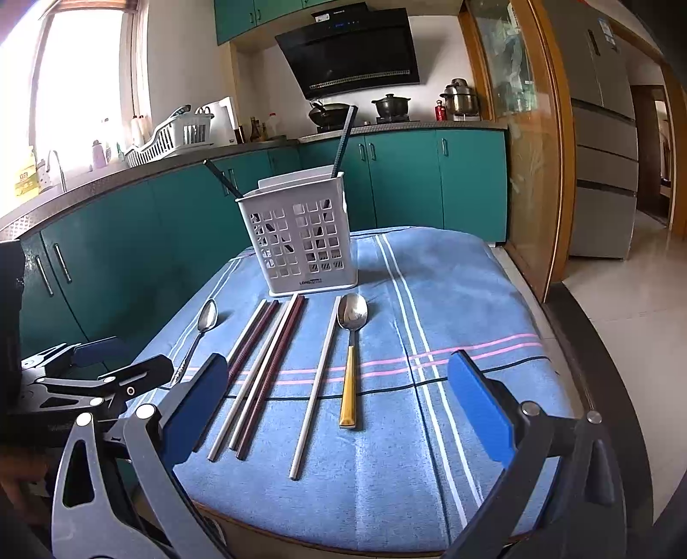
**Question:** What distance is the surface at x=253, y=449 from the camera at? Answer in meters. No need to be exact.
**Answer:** 0.18

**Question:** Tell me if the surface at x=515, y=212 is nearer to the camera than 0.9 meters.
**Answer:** No

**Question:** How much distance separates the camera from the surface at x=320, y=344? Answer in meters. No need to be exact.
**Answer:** 0.29

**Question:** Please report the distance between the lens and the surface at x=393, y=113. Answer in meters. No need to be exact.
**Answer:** 1.44

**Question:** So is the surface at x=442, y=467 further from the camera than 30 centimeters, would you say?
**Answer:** No

